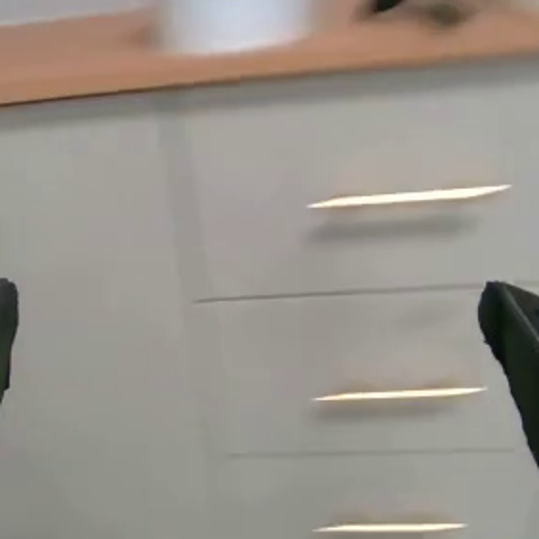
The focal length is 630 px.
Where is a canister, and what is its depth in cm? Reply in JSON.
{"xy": [233, 6], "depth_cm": 50.6}
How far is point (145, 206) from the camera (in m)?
0.613
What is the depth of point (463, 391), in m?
0.709
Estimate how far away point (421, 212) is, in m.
0.595
